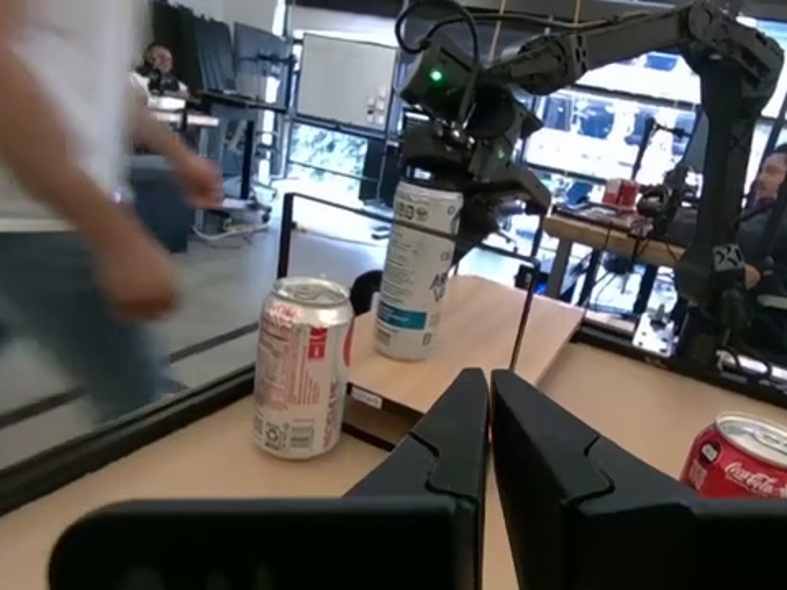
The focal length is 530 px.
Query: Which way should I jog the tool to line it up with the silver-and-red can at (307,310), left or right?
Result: I'm going with left.
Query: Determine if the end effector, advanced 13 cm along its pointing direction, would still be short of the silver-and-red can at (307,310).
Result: yes
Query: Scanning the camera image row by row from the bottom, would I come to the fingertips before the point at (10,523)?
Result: No.
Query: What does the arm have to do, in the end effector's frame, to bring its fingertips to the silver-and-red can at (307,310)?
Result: The gripper should go 10.0 cm to the left, 7.4 cm down and 24.2 cm forward.
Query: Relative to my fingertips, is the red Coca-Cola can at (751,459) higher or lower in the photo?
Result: The red Coca-Cola can at (751,459) is lower in the photo.
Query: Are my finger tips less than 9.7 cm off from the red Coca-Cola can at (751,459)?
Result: no
